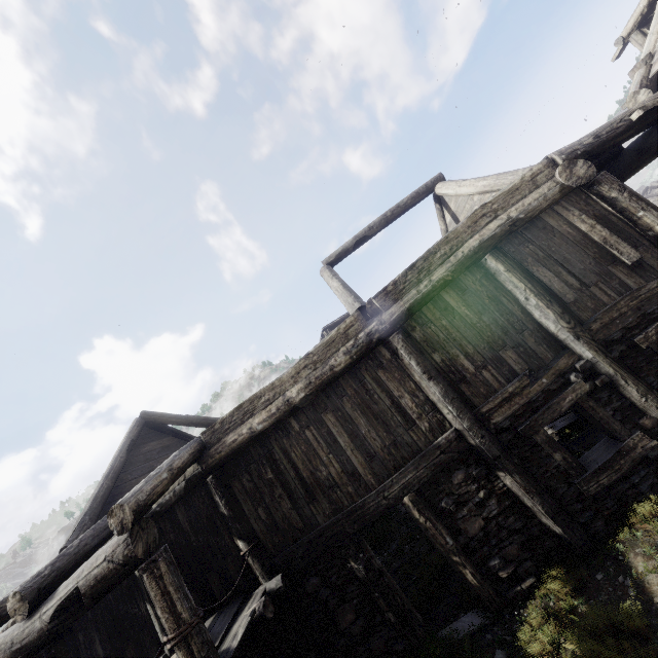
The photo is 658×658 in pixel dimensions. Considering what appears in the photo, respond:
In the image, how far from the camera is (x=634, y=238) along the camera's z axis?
19.3 feet

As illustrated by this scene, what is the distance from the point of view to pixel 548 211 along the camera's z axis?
6262 millimetres

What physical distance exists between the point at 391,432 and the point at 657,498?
419cm

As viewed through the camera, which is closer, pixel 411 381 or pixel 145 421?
pixel 411 381

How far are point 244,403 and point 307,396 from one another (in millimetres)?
1450

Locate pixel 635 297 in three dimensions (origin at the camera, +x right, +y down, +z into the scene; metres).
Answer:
(5.32, -0.54, 5.70)

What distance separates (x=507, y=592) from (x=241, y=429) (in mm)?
5516

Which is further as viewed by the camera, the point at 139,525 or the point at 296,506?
the point at 296,506

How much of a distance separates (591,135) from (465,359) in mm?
4834

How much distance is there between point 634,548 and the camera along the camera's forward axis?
486 centimetres

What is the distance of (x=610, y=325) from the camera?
18.8ft

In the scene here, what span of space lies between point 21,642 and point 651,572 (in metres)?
8.90

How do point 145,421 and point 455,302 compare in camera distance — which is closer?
point 455,302

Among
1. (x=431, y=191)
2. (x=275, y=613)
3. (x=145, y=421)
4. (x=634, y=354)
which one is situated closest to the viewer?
(x=634, y=354)

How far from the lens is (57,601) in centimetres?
477

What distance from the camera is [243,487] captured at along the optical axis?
6.74m

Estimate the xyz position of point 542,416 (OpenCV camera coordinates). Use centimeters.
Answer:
(371, 153, 572)

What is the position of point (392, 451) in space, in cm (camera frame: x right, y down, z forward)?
(120, 233, 624)

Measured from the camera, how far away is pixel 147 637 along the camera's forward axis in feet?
22.2

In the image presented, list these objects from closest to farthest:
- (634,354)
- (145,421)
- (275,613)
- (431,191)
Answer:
(634,354) → (275,613) → (431,191) → (145,421)

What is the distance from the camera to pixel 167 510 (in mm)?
6961

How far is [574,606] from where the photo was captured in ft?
15.4

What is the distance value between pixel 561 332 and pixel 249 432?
621cm
